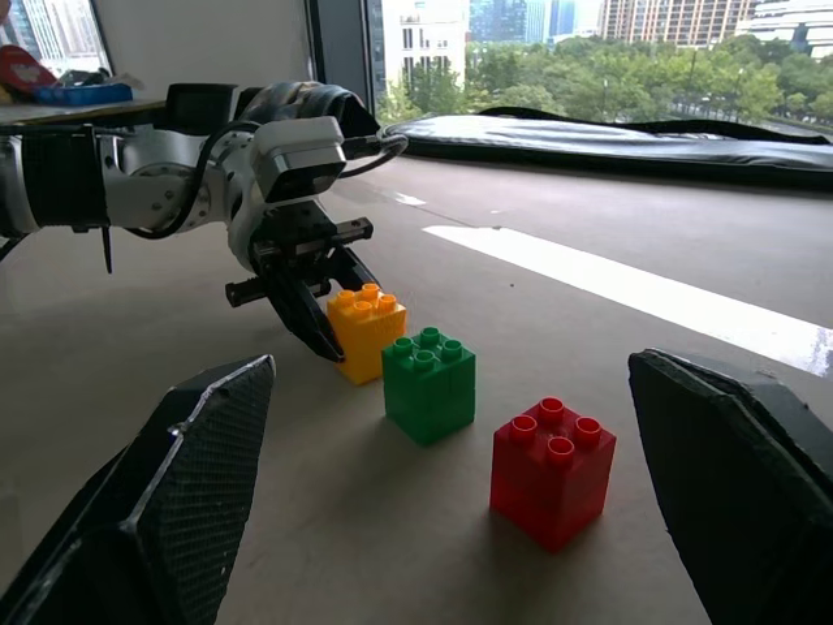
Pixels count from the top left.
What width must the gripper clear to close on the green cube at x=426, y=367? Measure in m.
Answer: About 0.042 meters.
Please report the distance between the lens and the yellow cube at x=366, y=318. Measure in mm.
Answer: Looks like 264 millimeters.
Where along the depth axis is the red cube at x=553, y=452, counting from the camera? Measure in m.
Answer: The red cube at x=553, y=452 sits about 0.165 meters away.
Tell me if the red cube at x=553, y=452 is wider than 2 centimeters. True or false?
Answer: True
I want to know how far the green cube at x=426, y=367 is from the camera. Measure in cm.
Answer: Looks like 22.0 centimeters.
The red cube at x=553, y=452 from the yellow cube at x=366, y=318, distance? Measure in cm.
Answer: Roughly 12.7 centimeters.
